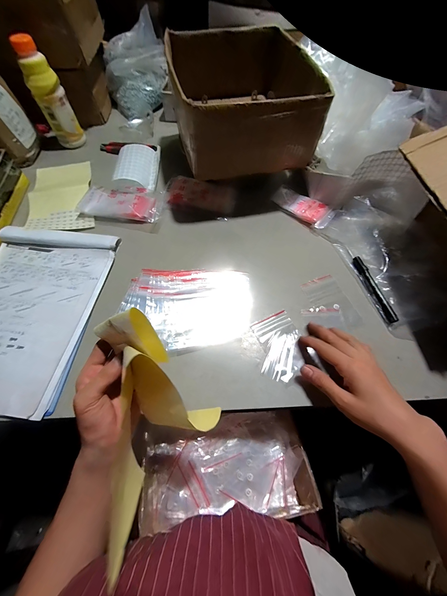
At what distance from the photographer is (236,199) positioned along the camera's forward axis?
52.2 cm

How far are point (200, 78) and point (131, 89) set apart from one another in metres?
0.24

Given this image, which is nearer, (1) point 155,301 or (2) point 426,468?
(2) point 426,468

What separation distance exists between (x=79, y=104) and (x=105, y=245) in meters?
0.46

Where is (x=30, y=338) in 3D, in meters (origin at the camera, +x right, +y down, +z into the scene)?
(-0.304, 0.063, 0.361)

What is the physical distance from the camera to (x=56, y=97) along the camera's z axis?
51.3cm

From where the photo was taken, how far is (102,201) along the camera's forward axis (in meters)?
0.47

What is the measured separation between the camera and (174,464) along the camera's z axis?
0.38 m

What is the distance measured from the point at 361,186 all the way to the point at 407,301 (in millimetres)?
252

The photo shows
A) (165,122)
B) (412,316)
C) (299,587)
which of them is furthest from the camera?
(165,122)

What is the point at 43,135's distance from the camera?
59.6 cm

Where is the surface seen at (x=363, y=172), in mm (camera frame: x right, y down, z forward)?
(268, -240, 442)

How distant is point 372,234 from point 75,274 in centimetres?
56.0

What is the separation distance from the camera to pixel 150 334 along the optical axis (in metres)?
0.21

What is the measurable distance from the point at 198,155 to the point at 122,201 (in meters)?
0.18

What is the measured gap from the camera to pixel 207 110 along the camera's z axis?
1.124 ft

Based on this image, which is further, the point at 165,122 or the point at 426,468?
the point at 165,122

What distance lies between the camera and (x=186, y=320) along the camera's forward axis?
38.4cm

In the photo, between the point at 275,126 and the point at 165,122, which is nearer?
the point at 275,126

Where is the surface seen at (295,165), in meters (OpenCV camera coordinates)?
(0.145, -0.265, 0.460)

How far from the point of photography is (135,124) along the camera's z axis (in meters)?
0.64

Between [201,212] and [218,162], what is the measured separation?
0.347 ft

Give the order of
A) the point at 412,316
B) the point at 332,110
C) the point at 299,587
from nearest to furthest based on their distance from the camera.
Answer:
the point at 299,587 → the point at 412,316 → the point at 332,110
